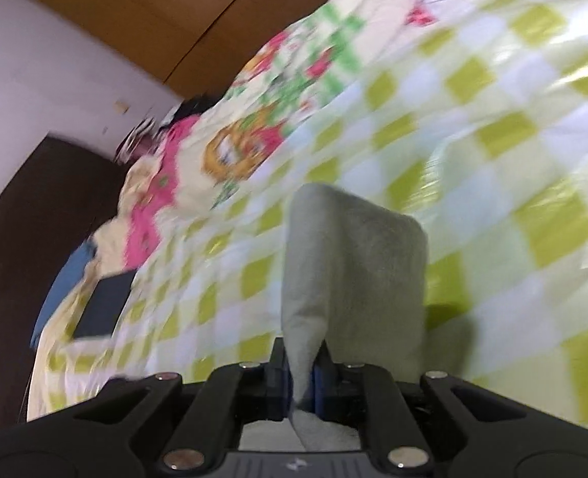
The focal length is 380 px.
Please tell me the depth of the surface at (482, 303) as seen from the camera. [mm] Roughly 242mm.
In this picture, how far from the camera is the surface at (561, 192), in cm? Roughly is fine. Approximately 22cm.
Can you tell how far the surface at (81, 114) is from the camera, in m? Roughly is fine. Estimated at 1.72m.
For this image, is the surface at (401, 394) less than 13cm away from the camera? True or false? true
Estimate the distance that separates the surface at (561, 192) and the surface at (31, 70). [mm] They're about 2286mm apart.
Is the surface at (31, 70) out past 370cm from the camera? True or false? false
